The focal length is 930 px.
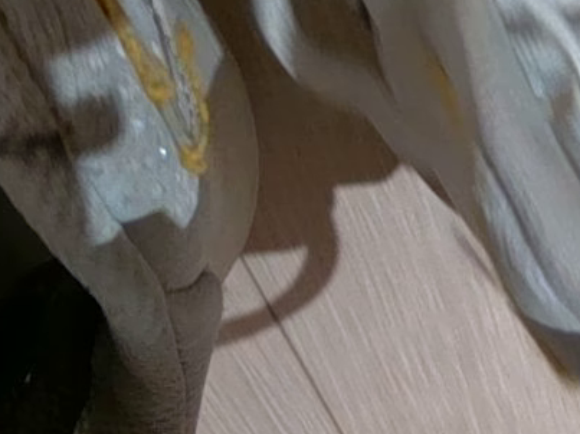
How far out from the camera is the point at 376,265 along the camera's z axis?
0.758ft

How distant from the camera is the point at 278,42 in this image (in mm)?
201

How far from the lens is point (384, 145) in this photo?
216mm

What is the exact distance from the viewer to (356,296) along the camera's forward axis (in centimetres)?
23.5

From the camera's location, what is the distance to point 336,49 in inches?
7.88

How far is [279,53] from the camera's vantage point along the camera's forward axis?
0.20 metres

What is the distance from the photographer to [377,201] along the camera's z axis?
0.730ft
